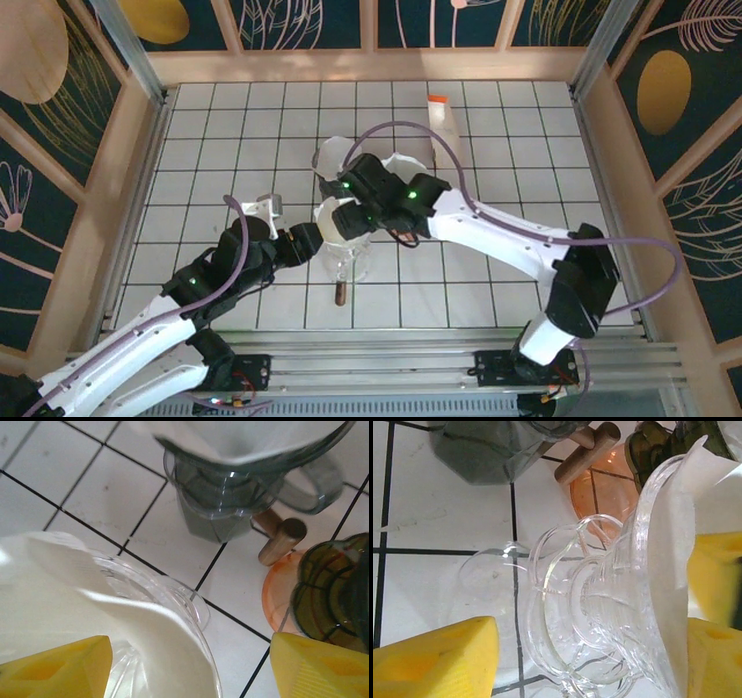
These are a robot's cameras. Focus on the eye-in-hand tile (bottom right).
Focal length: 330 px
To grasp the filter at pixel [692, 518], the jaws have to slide right.
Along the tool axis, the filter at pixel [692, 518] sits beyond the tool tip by 1.4 cm.
